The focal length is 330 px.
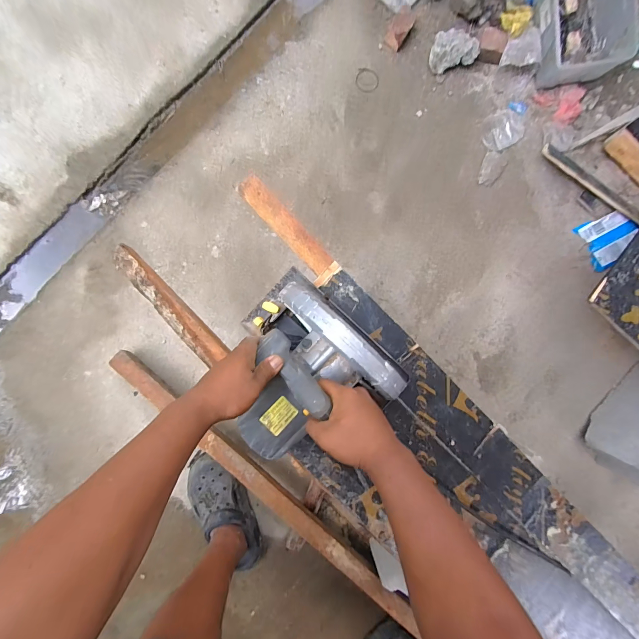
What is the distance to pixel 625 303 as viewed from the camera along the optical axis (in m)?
0.607

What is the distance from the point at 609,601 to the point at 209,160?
123.1cm

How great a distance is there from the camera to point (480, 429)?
0.601 m

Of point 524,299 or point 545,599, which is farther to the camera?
point 524,299

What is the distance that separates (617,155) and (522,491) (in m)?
0.852

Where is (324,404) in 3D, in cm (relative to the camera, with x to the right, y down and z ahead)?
(0.6, 10.3, 39.7)

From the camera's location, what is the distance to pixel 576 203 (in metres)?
0.844

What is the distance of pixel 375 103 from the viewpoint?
0.811 m

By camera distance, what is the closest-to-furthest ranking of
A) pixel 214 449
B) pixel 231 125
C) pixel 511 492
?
1. pixel 511 492
2. pixel 214 449
3. pixel 231 125

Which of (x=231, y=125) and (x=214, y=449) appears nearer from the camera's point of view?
(x=214, y=449)

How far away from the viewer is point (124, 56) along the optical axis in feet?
2.504

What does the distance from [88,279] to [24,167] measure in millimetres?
291

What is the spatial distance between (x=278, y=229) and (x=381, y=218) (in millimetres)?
334

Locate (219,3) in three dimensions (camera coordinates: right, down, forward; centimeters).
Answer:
(-23.9, -75.6, 78.3)

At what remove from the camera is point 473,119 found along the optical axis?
0.830 m

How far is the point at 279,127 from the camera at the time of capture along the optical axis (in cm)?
79.9

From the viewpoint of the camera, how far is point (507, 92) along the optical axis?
834mm

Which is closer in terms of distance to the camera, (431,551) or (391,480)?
(431,551)

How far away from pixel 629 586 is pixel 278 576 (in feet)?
2.401

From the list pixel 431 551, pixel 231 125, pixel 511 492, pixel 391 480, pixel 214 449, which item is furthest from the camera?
pixel 231 125

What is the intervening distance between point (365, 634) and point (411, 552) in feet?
2.699

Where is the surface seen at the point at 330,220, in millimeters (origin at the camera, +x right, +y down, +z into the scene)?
(28, -246, 813)

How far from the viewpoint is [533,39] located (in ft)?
2.618
